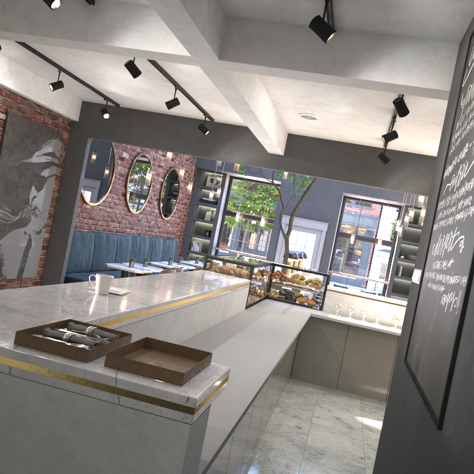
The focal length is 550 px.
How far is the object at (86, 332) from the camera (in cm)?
176.1
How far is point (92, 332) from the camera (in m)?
1.78
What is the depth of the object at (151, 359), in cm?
164.0
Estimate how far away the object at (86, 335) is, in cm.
173.1
